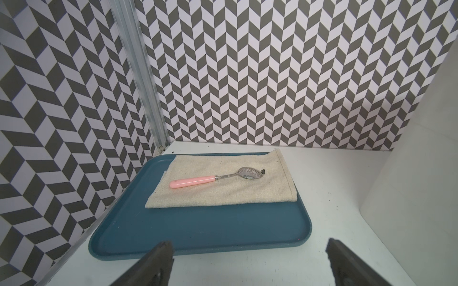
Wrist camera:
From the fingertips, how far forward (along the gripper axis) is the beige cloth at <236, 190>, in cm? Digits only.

17.1

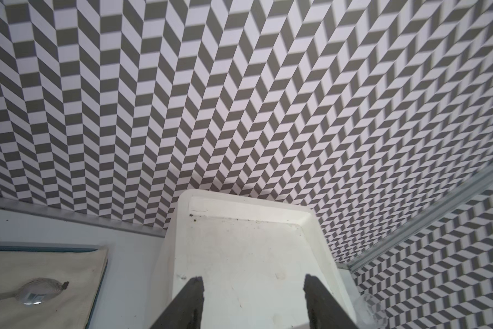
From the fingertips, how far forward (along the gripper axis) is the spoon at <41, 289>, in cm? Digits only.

13.7

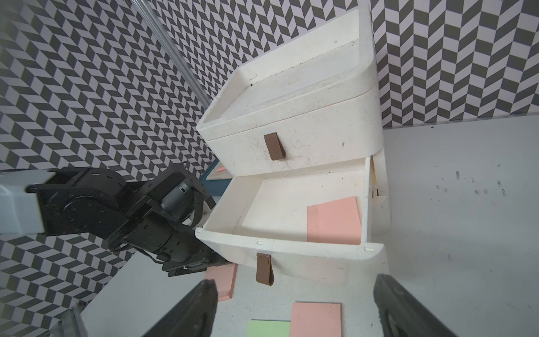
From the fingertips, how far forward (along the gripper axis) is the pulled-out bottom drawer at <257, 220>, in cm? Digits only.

20.0

